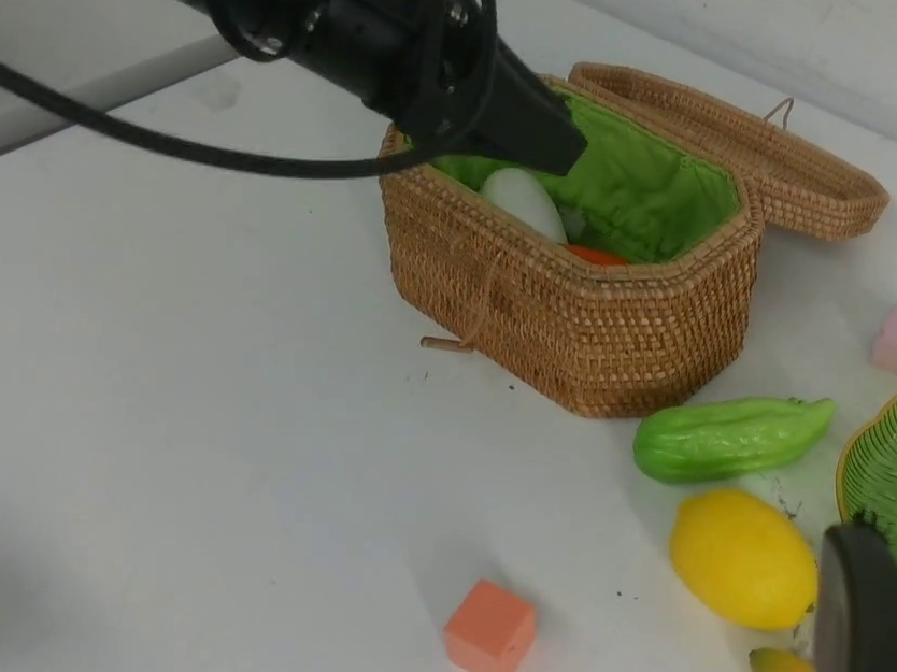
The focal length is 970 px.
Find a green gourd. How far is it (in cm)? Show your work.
Location: (703, 442)
Endpoints: (634, 450), (828, 428)
Span in pixels = √((828 − 634)² + (450 − 428)²) = 195 px
Physical span ≈ 12.3 cm
Depth = focal length × physical span ÷ span in pixels = 970 × 12.3 ÷ 195 = 61.2 cm
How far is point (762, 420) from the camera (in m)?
0.603
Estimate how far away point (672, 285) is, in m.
0.577
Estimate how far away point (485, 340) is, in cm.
69.0
